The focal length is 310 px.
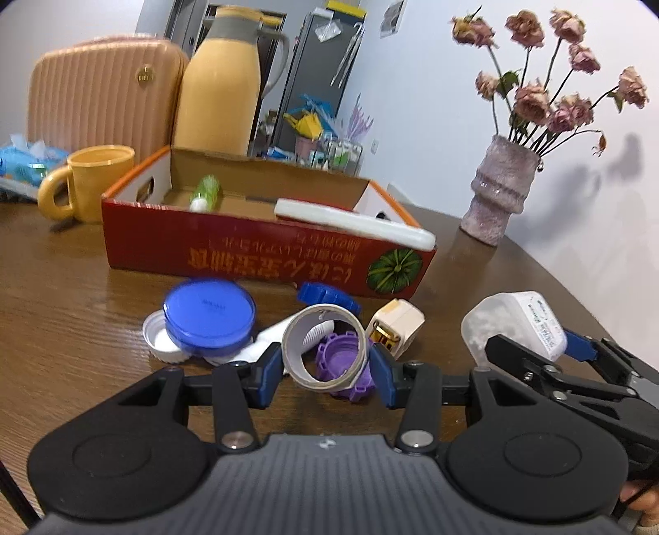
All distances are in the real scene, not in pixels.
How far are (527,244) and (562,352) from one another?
0.678m

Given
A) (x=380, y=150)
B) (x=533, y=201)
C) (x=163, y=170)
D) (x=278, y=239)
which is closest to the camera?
(x=278, y=239)

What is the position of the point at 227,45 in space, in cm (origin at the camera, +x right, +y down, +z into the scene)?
(-15.6, -35.8, 36.1)

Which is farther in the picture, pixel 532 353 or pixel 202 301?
pixel 202 301

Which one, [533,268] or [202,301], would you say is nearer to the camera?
[202,301]

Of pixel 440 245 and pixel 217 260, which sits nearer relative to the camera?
pixel 217 260

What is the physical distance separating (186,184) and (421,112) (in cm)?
132.3

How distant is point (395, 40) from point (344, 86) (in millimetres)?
1040

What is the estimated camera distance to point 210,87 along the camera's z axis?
1.254 ft

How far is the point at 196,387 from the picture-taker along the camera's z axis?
3.71 inches

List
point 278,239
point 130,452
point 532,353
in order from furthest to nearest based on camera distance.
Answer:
1. point 278,239
2. point 532,353
3. point 130,452

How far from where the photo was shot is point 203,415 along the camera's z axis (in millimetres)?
162

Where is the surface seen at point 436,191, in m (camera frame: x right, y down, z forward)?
(0.453, -0.348, 1.203)

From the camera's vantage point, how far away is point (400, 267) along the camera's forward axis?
305 millimetres

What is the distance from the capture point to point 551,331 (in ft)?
0.572

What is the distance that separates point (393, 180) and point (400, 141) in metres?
0.224

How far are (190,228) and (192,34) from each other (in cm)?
454.2

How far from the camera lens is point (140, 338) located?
195mm

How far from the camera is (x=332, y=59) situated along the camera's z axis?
241.1 cm

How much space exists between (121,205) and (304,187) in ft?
0.987

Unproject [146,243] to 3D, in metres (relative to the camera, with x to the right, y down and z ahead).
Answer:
(-0.159, -0.028, 0.236)

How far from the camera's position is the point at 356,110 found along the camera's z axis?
220.2 cm

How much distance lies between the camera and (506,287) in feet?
1.516
